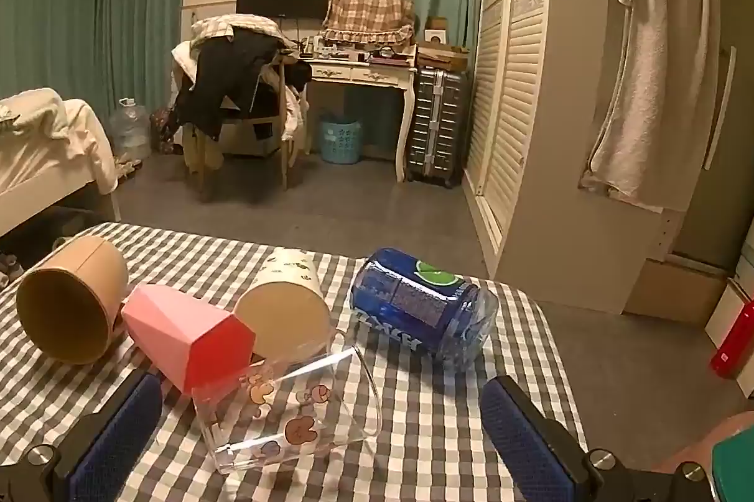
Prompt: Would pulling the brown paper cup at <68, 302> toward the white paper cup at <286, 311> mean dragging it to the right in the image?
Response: Yes.

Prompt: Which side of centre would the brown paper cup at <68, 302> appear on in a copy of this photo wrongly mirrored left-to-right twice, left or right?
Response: Left.

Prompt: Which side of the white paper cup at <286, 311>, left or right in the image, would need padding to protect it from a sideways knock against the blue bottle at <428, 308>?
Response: Right.

